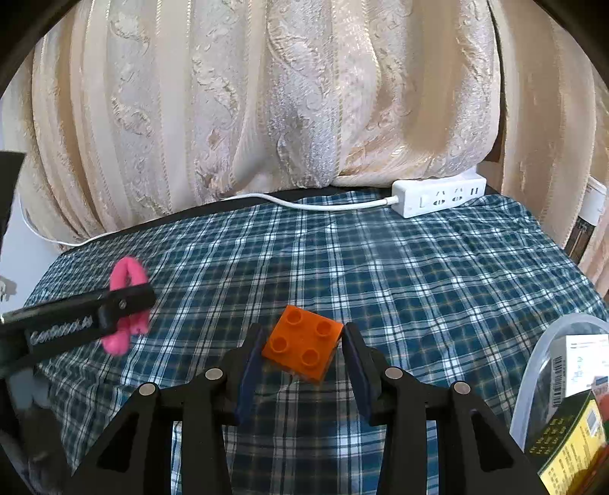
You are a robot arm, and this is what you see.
Moving a pointer leftward across the image, is the orange studded plastic brick at (303, 341) reached after the white power strip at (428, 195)? yes
Suppose the orange studded plastic brick at (303, 341) and the white power strip were shifted, keeping their distances from the camera, so it looked straight through both. Which would be in front, the white power strip or the orange studded plastic brick at (303, 341)? the orange studded plastic brick
In a depth map coloured red for near and blue for far, would the orange studded plastic brick at (303, 341) be bluer than the white power strip? no
Supposing the image were spun a quarter turn four times, would the orange studded plastic brick at (303, 341) lie to the left or right of the white power strip? left
